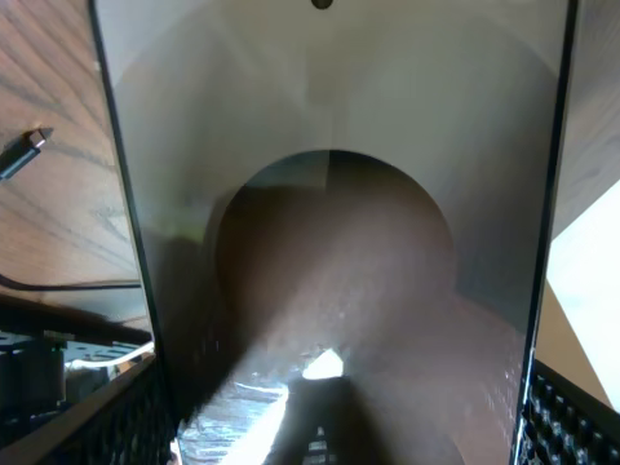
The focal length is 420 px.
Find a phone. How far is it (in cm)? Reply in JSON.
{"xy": [337, 127], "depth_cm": 7.5}
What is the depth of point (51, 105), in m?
0.207
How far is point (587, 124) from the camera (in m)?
0.412
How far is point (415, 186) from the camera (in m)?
0.077
